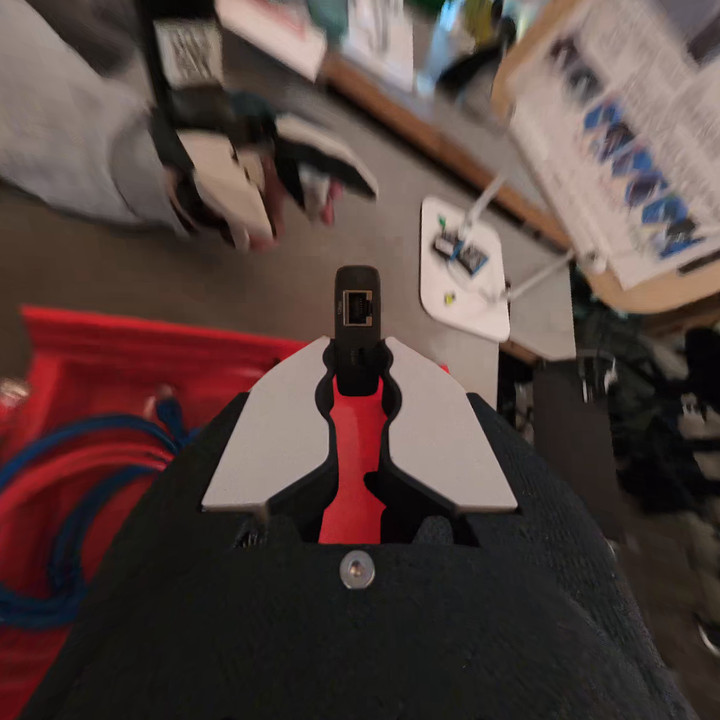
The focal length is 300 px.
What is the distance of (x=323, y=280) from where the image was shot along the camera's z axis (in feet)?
1.209

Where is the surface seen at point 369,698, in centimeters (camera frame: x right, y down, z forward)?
(0.1, 4.3, 3.8)

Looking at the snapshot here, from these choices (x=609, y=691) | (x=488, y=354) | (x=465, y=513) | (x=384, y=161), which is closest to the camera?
(x=609, y=691)

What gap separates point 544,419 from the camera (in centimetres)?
46.0

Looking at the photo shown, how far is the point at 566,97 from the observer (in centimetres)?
32.2

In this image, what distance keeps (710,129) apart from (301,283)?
39.7cm

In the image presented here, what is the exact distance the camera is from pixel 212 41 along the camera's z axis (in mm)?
196

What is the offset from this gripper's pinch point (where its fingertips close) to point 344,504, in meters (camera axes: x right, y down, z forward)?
(-0.015, 0.147, 0.147)

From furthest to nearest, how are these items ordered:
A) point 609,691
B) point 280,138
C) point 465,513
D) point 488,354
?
point 488,354 > point 280,138 > point 465,513 > point 609,691

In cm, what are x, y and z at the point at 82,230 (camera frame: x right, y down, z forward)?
(-25.4, -11.8, 27.7)

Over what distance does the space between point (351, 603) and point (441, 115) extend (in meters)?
0.674

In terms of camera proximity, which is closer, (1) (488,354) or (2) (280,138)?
(2) (280,138)

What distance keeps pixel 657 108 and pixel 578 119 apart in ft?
0.208

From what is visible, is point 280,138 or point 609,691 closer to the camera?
point 609,691

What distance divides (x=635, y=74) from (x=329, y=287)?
358mm

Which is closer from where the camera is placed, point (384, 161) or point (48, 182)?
point (48, 182)

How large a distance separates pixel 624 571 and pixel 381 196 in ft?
6.318

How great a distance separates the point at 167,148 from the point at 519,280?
1.785 feet

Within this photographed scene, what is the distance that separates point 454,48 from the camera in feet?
2.081

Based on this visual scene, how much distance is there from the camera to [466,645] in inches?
1.65

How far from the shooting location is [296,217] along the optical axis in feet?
1.255

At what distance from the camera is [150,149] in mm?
258

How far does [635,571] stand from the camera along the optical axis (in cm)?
141.1

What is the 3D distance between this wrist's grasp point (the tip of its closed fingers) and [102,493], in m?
0.225

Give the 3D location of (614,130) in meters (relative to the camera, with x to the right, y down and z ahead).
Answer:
(0.253, -0.228, 0.300)

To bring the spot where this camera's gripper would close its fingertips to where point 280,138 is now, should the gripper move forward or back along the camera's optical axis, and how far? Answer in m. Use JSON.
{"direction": "forward", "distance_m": 0.056}

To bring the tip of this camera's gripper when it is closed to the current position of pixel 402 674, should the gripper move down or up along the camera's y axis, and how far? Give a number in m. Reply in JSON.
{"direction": "down", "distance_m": 0.049}
